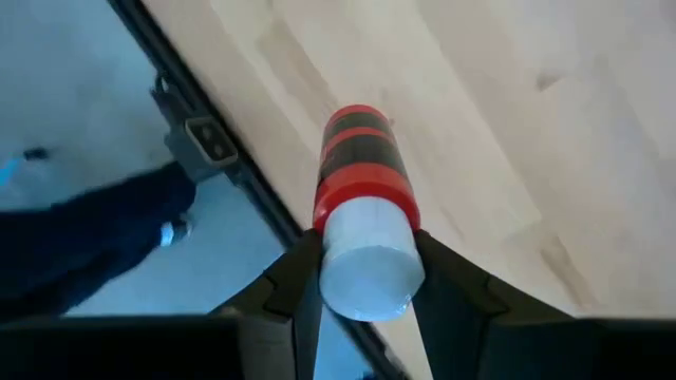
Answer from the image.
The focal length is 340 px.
Prompt: What's the distance from my viewpoint to the white cap near (362, 201) in metres? No need to be exact. Answer in a sentence.
Response: It's roughly 0.10 m from the lens.

Prompt: Estimate depth: the spot at pixel (120, 129). (Unit: metres) No need to be exact. Tell me briefly.
Response: Approximately 1.11 m.

Prompt: From where this photo was taken, how far away is the spot at pixel (650, 189) in metres? No need to be exact. Tell me briefly.
Response: 0.28 m or so.

